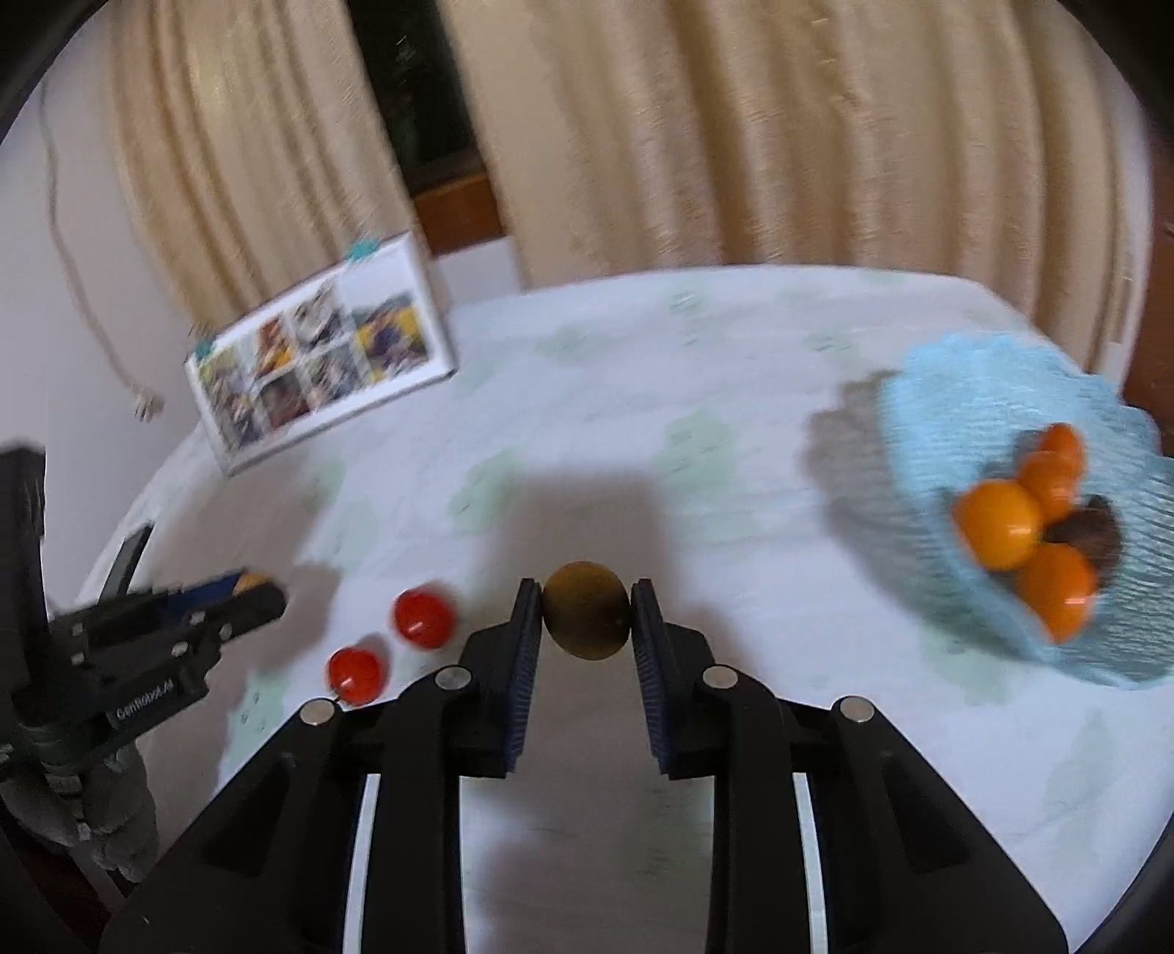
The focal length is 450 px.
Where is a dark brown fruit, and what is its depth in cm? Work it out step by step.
Pixel: (585, 597)
Opposite edges: (586, 562), (586, 659)
Size in pixels = 659 − 562 = 97 px
Actual size ≈ 2.6 cm
Distance = focal length × actual size / size in pixels = 450 × 2.6 / 97 = 12.1 cm
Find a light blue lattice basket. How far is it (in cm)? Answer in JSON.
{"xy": [952, 445], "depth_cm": 17.8}
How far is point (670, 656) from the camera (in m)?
0.082
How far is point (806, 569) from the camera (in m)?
0.172
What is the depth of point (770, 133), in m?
0.475
